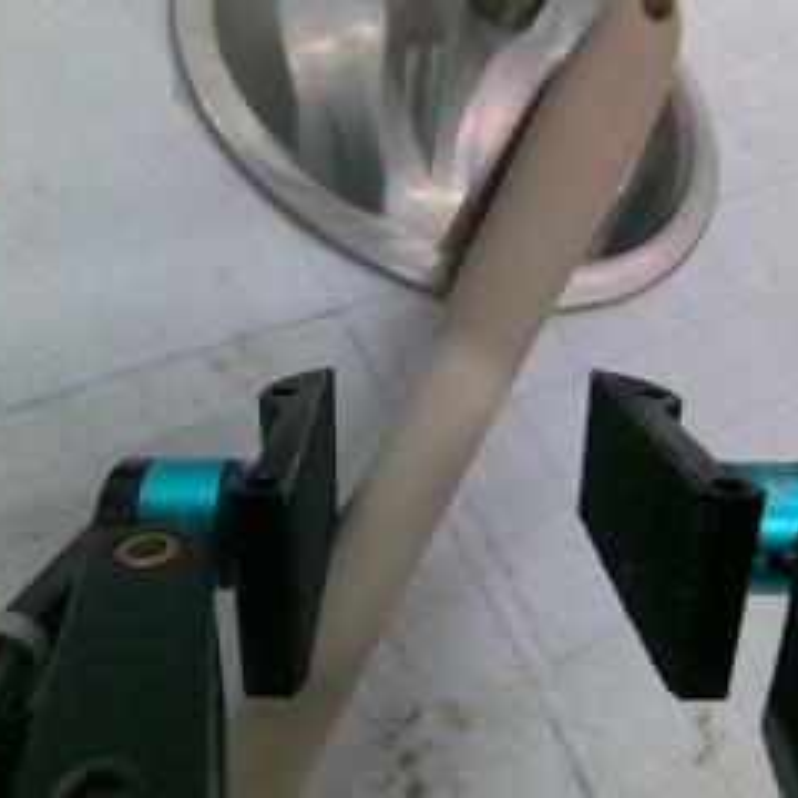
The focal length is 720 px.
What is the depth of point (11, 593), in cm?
10.7
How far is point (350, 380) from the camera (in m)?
0.140
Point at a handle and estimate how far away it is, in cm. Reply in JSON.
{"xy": [520, 317], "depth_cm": 12.0}
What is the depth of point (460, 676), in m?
0.123
